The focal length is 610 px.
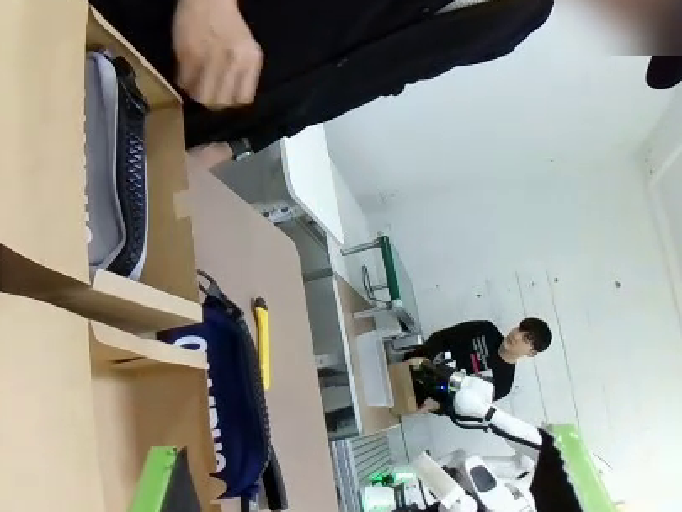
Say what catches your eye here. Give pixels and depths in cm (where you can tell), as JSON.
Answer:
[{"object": "yellow utility knife", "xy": [263, 344]}, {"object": "navy case", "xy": [229, 388], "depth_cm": 65.1}]

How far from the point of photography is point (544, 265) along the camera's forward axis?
3.42 m

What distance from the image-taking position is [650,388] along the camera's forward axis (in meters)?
3.09

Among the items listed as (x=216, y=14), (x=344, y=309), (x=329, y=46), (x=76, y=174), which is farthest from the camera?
(x=344, y=309)

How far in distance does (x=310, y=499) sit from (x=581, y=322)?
8.812 feet

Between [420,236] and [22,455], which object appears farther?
[420,236]

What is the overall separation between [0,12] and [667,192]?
12.093 ft

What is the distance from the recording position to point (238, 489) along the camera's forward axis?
2.044 feet

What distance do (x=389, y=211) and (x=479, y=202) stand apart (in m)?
0.54

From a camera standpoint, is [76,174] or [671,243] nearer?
[76,174]

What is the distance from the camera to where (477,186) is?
3637mm

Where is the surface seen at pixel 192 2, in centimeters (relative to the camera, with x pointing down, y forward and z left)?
(-25.4, 56.3, 14.6)

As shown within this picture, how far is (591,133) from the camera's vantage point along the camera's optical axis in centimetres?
327.4

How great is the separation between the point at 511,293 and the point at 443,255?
453mm

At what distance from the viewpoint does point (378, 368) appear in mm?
2284

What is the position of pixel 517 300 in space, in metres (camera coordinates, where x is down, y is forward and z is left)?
(0.248, 3.383, -1.010)

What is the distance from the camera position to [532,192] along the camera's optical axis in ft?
11.69

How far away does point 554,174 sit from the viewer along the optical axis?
358.5 cm
